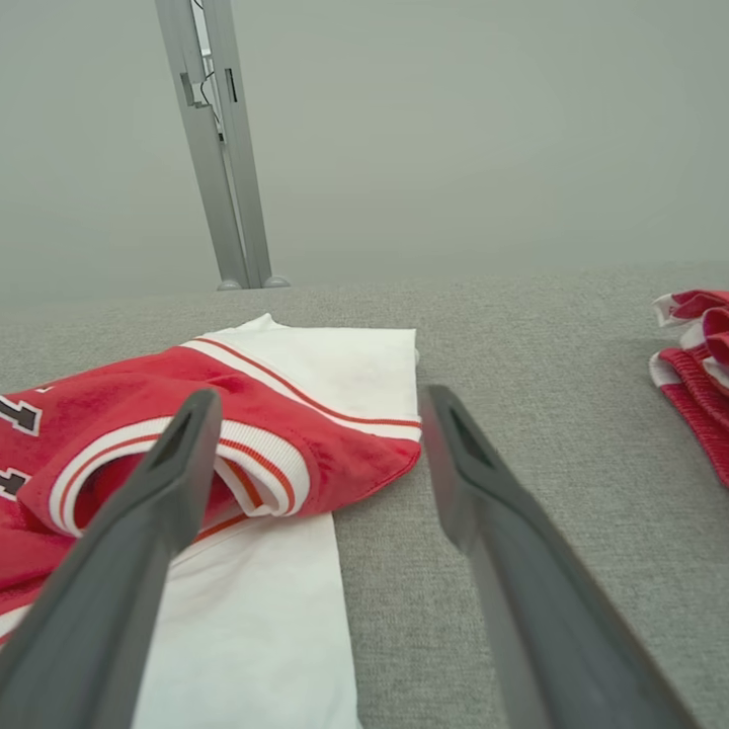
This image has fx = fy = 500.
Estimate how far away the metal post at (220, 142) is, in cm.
62.9
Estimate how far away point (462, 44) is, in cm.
53.0
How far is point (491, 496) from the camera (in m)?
0.078
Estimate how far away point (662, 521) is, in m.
0.192
